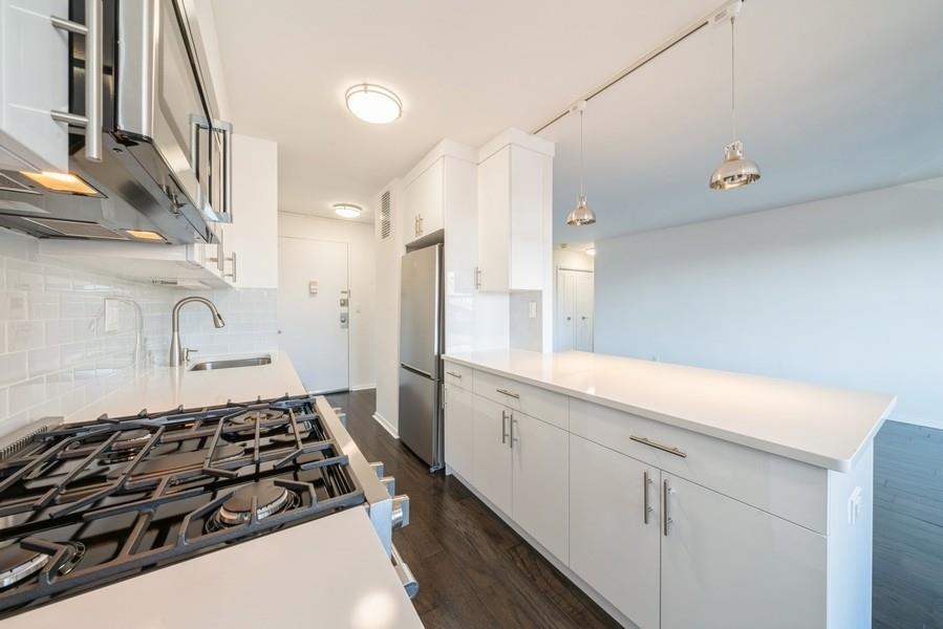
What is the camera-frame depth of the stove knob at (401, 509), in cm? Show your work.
Opposite edges: (401, 494), (401, 527)
True span across the view ≈ 6.6 cm
Span in the image = 527 − 494 = 33 px
Focal length ≈ 310 px
Depth = focal length × true span ÷ span in the image = 310 × 6.6 ÷ 33 = 62.0 cm
